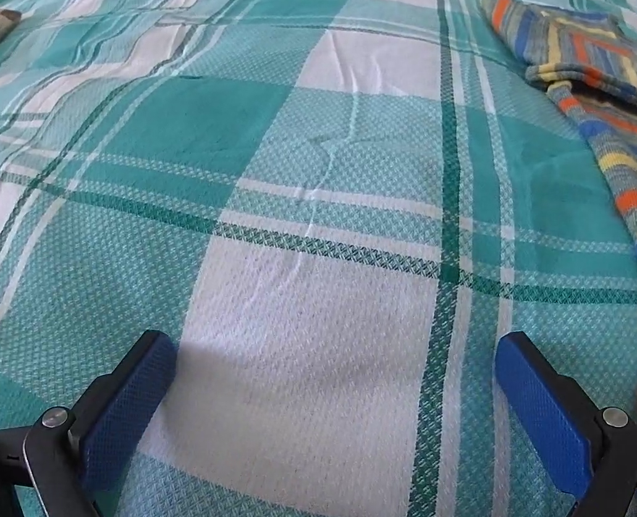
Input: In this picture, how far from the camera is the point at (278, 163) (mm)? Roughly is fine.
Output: 139mm
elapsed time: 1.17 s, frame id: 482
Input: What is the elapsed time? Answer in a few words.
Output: 1.17 s
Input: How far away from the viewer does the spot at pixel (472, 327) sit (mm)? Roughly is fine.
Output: 99mm
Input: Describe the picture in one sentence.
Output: A gripper with two blue-padded black fingers is held over a teal and white plaid cloth, with a folded, multicolored striped fabric item at the upper right.
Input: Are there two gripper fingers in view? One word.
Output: Yes
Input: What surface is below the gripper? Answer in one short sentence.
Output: It is a surface covered with a teal and white plaid cloth.
